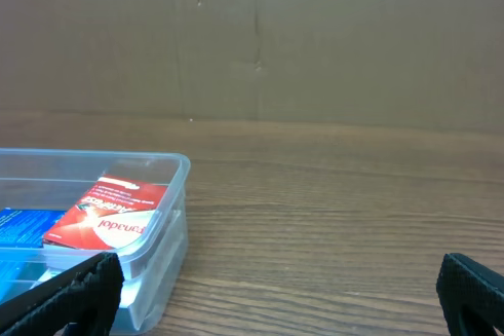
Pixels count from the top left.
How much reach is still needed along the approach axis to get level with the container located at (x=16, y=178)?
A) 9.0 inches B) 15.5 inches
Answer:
A) 9.0 inches
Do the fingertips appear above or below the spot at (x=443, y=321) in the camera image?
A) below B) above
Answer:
B) above
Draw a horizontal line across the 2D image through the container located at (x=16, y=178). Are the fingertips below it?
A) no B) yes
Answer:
B) yes
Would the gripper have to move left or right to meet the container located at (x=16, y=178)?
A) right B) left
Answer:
B) left
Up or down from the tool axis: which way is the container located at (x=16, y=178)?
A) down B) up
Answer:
A) down
